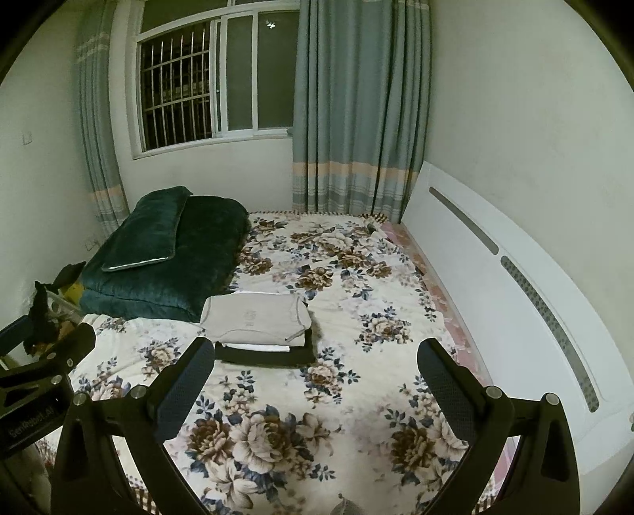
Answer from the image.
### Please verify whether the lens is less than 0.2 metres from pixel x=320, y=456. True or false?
False

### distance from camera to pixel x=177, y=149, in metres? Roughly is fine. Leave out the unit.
1.55

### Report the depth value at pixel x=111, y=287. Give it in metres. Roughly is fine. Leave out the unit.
0.87

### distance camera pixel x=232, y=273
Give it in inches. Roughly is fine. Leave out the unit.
46

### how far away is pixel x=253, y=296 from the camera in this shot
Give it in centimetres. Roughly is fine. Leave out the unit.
80

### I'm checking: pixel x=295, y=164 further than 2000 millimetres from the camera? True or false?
False

